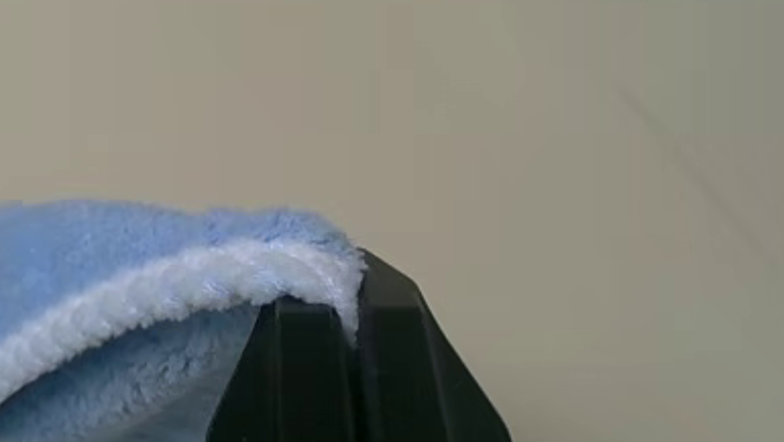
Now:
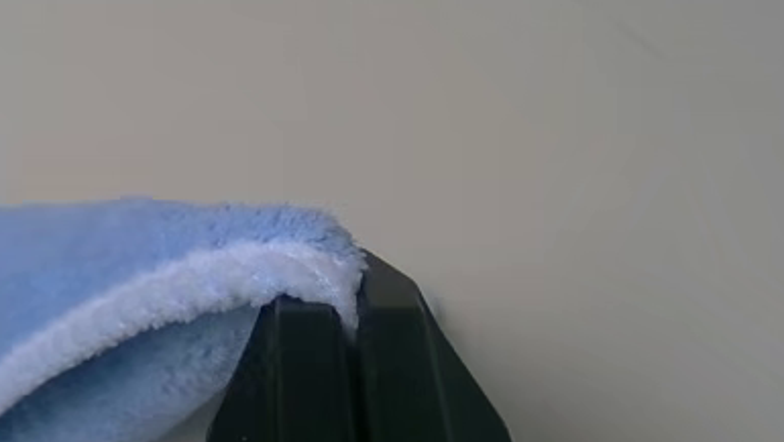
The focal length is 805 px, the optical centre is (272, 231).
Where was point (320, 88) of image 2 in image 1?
[540, 402]
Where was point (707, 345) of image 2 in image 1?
out of view
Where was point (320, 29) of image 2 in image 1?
[551, 335]
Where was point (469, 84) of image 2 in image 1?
[697, 438]
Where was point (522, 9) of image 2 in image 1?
[767, 365]
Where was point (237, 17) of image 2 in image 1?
[469, 299]
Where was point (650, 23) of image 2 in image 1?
out of view
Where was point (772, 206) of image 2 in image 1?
out of view
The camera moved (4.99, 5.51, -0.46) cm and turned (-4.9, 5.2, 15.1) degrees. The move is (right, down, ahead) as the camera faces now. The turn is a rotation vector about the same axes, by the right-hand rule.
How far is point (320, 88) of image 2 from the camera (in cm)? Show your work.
In image 1: (540, 402)
Lens distortion: small
Corrected for the turn = (540, 402) rotated by (4.9, -5.2, -15.1) degrees = (484, 265)
Shift in y = 265 - 88 = 177 px
Pixels from centre = 265 - 231 = 34 px
Depth = (focal length · move down - pixels from centre · move ahead) / shift = (805 · 5.51 - 34 · (-0.46)) / 177 = (4435.55 - (-15.64)) / 177 = 4451.19 / 177 = 25.1 cm
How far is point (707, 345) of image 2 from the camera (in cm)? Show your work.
In image 1: out of view, so can't triangulate
Depth by eye ≈ 22.6 cm
